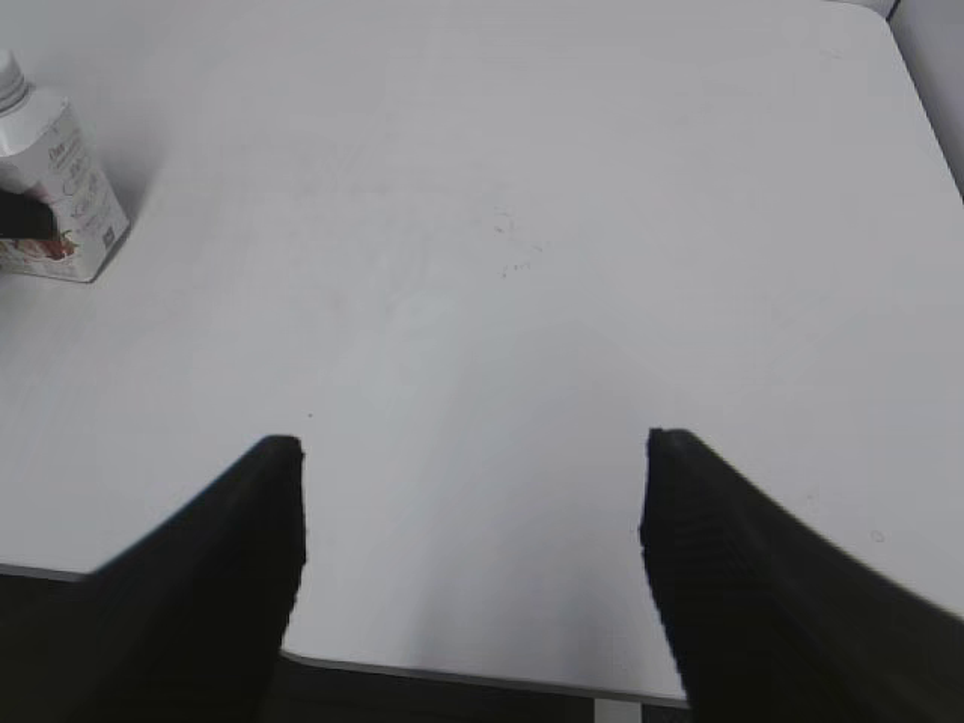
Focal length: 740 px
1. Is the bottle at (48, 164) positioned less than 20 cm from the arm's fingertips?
No.
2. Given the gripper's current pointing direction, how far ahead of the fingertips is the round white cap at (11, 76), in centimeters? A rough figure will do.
29
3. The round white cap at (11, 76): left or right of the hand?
left
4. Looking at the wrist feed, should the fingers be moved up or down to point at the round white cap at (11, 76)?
up
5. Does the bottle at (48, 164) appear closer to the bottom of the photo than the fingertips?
No.
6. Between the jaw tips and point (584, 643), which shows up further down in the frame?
Point (584, 643).
